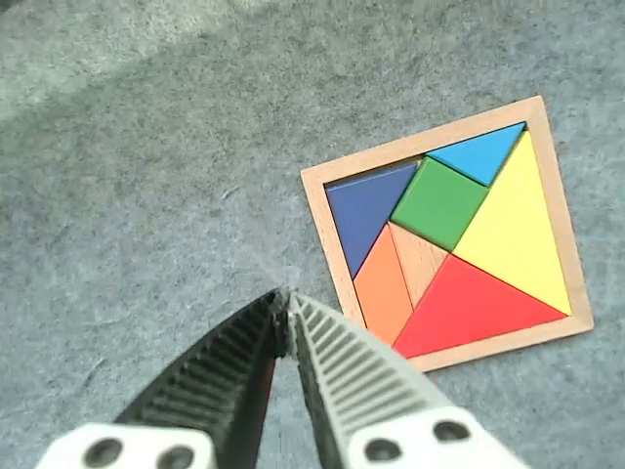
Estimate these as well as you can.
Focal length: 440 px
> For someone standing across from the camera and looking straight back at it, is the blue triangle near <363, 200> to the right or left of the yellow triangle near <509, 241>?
right
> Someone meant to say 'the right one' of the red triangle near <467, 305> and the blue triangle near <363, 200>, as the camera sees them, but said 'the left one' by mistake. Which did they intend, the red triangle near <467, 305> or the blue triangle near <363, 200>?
the red triangle
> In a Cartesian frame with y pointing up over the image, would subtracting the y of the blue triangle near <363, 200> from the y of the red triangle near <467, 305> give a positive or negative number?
negative
